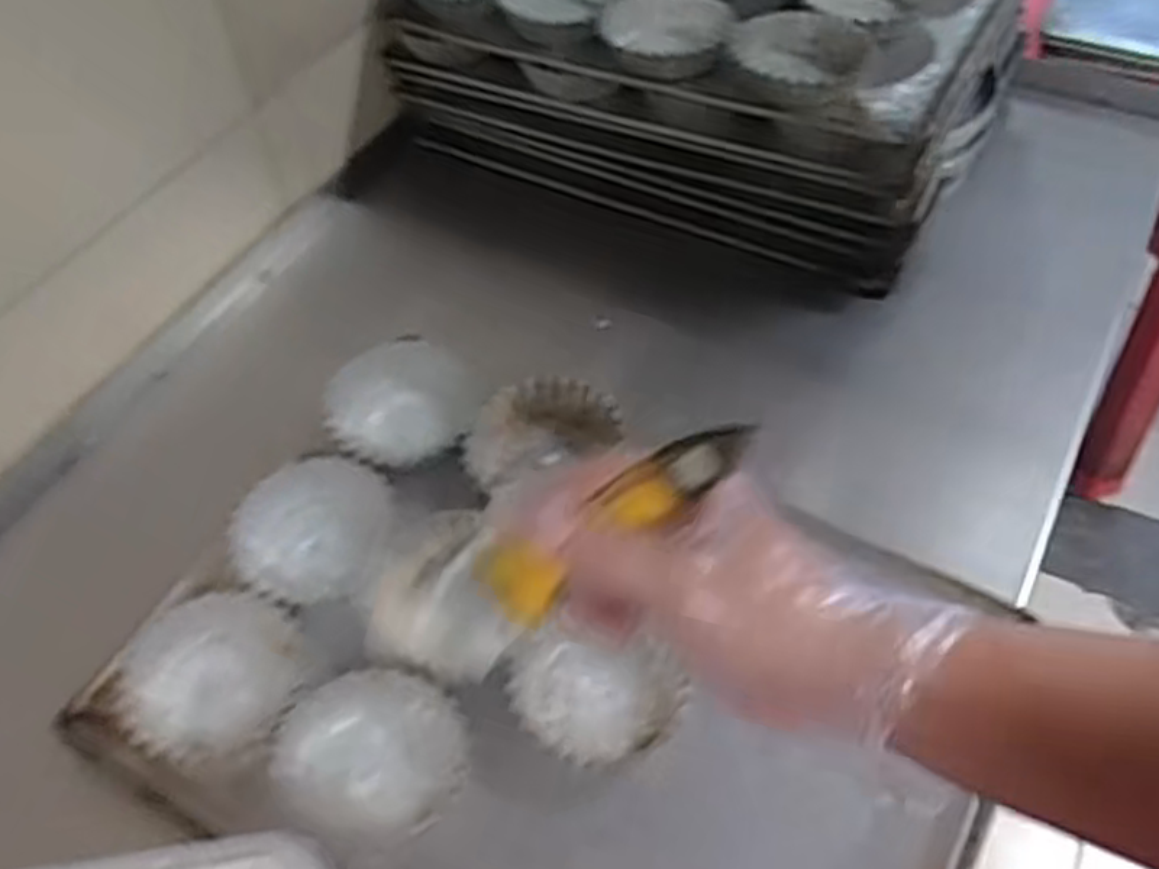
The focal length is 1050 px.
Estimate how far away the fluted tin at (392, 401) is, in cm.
71.0
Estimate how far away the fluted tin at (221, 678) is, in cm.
59.9
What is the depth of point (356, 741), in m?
0.54
